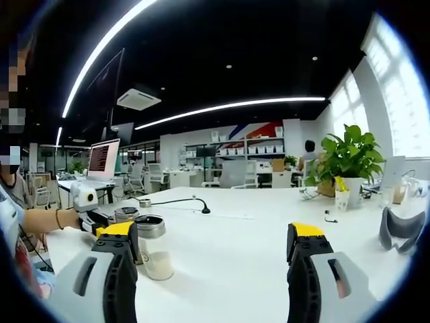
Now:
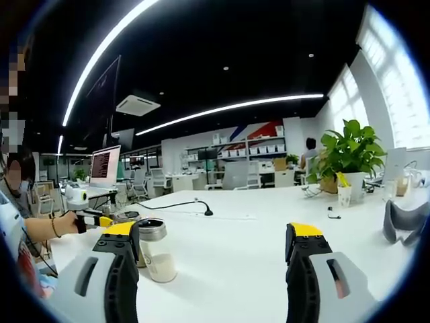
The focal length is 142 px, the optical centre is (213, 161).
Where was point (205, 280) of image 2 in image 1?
[203, 279]
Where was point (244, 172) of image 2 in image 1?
[241, 171]
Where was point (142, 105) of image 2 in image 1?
[143, 100]
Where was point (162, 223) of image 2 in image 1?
[161, 220]
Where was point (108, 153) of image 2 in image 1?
[107, 147]
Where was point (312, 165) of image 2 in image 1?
[310, 168]
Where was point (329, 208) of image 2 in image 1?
[326, 211]
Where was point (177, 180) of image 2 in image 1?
[174, 176]
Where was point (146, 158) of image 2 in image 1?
[144, 153]
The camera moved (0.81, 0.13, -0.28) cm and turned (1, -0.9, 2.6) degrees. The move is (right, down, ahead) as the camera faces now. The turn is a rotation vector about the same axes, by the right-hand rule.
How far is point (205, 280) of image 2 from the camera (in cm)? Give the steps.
Same point in image 1: (203, 279)
Lens distortion: too large to triangulate
Depth ≈ 19.0 cm
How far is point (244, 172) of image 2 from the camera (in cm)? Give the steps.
Same point in image 1: (241, 171)
Lens distortion: small
With the camera's turn undone = (241, 171) rotated by (-1, 0.9, -2.6) degrees = (244, 172)
Shift in x = 244 - 244 = 0 px, too small to triangulate
Depth ≈ 190.9 cm
